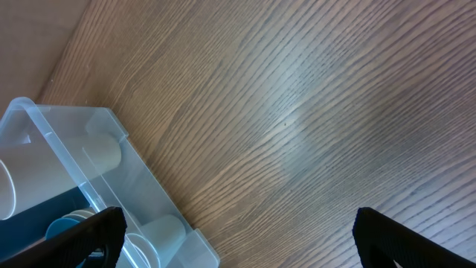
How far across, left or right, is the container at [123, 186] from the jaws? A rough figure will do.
Roughly 7 inches left.
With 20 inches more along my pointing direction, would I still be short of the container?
Nope
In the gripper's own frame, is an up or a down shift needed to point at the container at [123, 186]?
Shift down.
